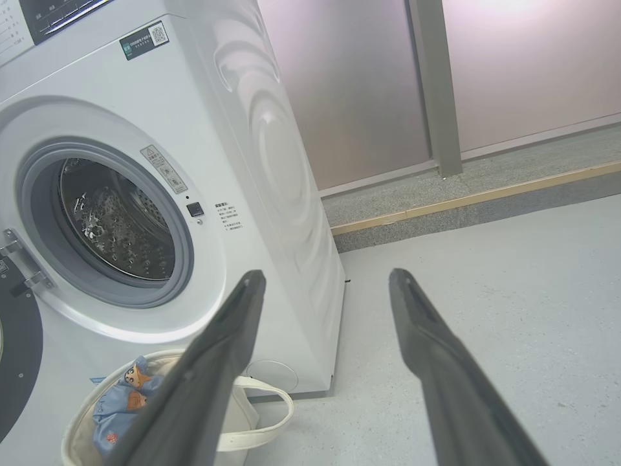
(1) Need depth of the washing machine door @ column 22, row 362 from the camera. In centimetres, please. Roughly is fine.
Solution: 59 centimetres.
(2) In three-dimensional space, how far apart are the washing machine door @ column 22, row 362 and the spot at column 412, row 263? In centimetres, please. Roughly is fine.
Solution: 99 centimetres.
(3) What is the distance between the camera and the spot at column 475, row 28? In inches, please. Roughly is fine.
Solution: 45 inches.
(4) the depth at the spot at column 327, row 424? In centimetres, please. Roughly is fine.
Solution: 64 centimetres.
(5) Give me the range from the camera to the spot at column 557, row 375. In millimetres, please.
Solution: 564 millimetres.
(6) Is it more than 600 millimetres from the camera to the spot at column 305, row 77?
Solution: Yep.
